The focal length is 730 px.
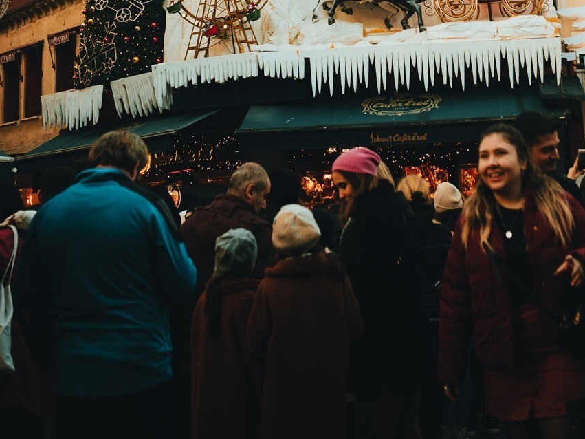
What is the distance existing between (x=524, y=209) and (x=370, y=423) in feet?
5.67

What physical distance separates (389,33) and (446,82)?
1.25 m

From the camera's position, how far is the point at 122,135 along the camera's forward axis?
370 centimetres

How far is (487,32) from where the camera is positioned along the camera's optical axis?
10.9m

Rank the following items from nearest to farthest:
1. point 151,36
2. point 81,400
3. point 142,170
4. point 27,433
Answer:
point 81,400
point 142,170
point 27,433
point 151,36

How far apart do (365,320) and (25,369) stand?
2152mm

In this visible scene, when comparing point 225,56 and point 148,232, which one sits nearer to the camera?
point 148,232

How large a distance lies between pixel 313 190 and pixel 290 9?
3.05 metres

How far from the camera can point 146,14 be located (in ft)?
45.1

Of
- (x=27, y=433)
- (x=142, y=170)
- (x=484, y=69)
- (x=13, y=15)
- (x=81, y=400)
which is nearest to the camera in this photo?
(x=81, y=400)

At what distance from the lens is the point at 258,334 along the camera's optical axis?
409cm

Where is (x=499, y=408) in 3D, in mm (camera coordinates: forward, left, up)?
(3119, -891, -813)

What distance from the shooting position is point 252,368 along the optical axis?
417cm

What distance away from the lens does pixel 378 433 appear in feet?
13.9

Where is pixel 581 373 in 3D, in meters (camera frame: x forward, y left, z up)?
(3.03, -1.22, -0.65)

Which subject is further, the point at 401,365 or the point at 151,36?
the point at 151,36

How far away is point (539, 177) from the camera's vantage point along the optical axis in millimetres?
3278

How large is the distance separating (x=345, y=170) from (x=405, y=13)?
8001 millimetres

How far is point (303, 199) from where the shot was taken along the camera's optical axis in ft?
39.5

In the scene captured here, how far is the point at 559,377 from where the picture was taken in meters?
2.99

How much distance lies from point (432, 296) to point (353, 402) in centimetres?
96

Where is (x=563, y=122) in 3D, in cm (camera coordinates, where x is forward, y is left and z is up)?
(1110, -417, 150)

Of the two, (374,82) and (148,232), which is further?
(374,82)
